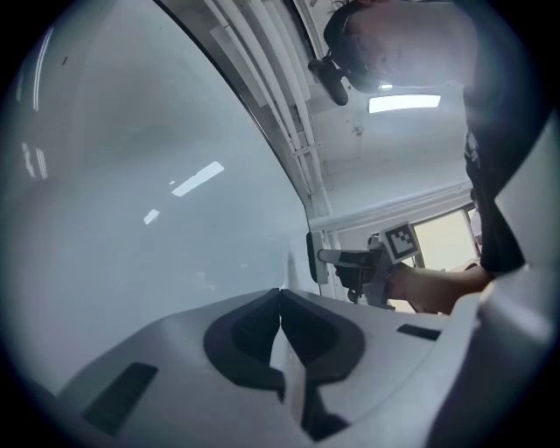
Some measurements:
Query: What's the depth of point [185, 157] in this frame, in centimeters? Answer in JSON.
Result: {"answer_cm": 9.6}
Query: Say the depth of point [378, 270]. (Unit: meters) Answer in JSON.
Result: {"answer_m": 0.194}
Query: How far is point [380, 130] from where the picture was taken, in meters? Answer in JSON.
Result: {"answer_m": 1.902}
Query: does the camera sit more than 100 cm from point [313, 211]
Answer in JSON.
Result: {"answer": true}
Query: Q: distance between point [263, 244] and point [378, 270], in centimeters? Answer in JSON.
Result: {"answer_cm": 20.5}
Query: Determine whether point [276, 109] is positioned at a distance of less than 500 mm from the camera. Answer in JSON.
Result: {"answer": false}
